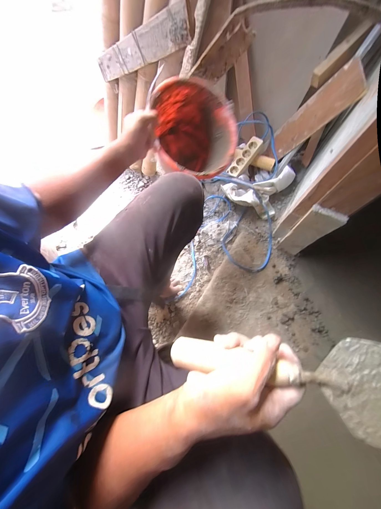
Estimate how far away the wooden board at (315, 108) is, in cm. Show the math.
Endpoints: (276, 152), (363, 70)
True size ≈ 45.6 cm
Apparent size = √((363 - 276)² + (152 - 70)²) = 120 px
Focal length ≈ 190 px
Distance from the camera = focal length · true size / apparent size = 190 · 45.6 / 120 = 72.2 cm
